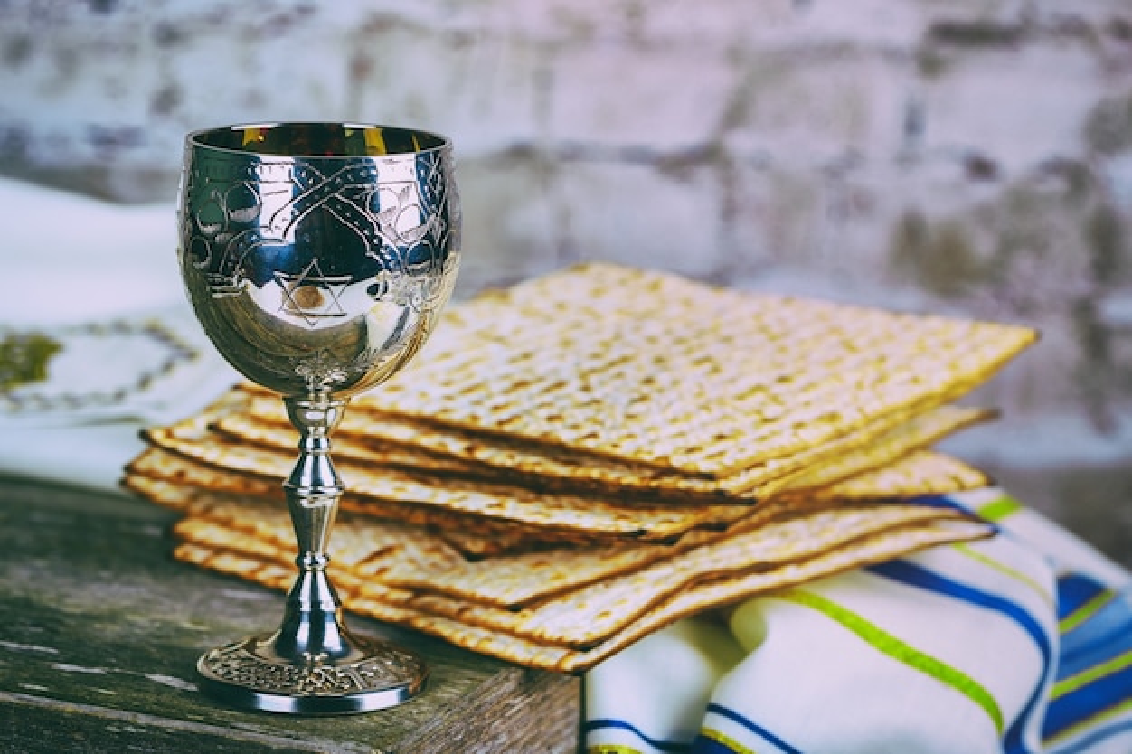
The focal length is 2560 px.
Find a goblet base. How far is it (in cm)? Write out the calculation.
Position in the image: (311, 677)
Endpoints: (198, 671), (425, 678)
Apparent size = √((425 − 198)² + (678 − 671)²) = 227 px
Physical size ≈ 5.5 cm
Distance = focal length × physical size ÷ apparent size = 2560 × 5.5 ÷ 227 = 62.0 cm
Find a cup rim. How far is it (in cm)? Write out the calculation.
Position in the image: (346, 125)
Endpoints: (185, 138), (451, 140)
Apparent size = √((451 − 185)² + (140 − 138)²) = 266 px
Physical size ≈ 6.6 cm
Distance = focal length × physical size ÷ apparent size = 2560 × 6.6 ÷ 266 = 63.5 cm
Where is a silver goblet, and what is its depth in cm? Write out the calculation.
Position in the image: (319, 340)
Endpoints: (313, 709), (319, 123)
Apparent size = √((319 − 313)² + (709 − 123)²) = 586 px
Physical size ≈ 13.7 cm
Distance = focal length × physical size ÷ apparent size = 2560 × 13.7 ÷ 586 = 59.8 cm
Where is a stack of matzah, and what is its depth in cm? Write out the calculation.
Position in the image: (604, 460)
Endpoints: (134, 489), (981, 416)
Apparent size = √((981 − 134)² + (489 − 416)²) = 850 px
Physical size ≈ 23.8 cm
Distance = focal length × physical size ÷ apparent size = 2560 × 23.8 ÷ 850 = 71.7 cm
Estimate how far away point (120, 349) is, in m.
0.86
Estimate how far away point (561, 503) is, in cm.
68.4
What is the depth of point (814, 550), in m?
0.70
